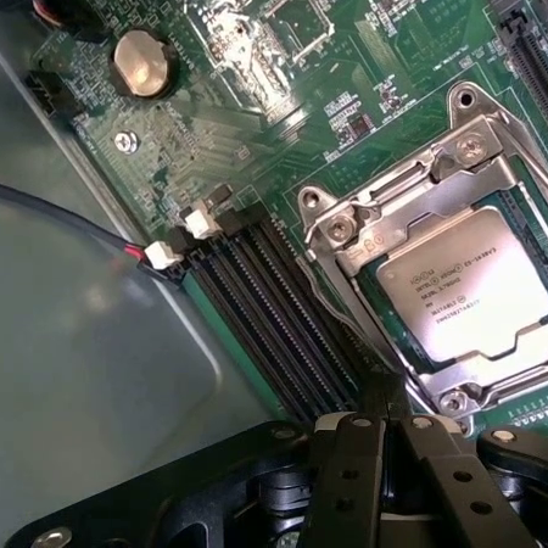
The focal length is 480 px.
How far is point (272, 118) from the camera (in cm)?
15.4
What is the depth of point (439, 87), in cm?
13.8
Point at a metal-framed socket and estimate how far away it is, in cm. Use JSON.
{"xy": [335, 224], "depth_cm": 15.3}
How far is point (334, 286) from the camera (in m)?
0.164
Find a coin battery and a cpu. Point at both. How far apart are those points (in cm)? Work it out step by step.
Coin battery: at (141, 62), depth: about 15.4 cm
Cpu: at (473, 285), depth: about 14.6 cm
Gap across the image: about 12.7 cm
Depth gap = 15.4 - 14.6 = 0.8 cm
Total distance = sqrt(gap across the image^2 + depth gap^2) = sqrt(12.7^2 + 0.8^2) = 12.7 cm
